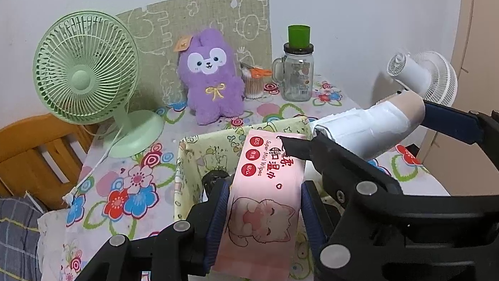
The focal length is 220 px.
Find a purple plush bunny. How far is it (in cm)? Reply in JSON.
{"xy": [210, 81], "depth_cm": 46.9}
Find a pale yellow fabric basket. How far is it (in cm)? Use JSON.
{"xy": [189, 160], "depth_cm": 30.3}
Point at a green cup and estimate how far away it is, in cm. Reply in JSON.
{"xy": [299, 36], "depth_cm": 46.6}
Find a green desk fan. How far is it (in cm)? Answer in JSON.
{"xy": [88, 78], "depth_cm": 27.0}
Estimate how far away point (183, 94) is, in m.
0.589
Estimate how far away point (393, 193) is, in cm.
6.0
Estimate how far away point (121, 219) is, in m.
0.298
